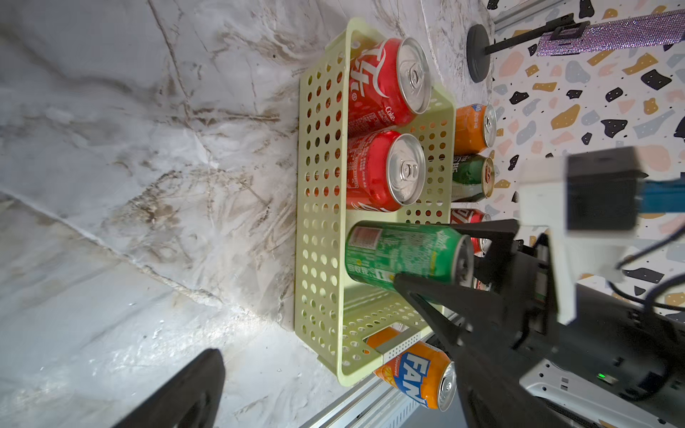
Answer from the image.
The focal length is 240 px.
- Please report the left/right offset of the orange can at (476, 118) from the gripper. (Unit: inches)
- right 7 inches
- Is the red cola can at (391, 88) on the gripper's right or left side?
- right
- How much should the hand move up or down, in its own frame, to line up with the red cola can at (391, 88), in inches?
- up 4 inches
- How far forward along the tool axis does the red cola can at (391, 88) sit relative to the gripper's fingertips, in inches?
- 6 inches
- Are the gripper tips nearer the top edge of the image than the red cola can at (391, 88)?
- no
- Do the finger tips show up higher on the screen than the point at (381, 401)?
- yes
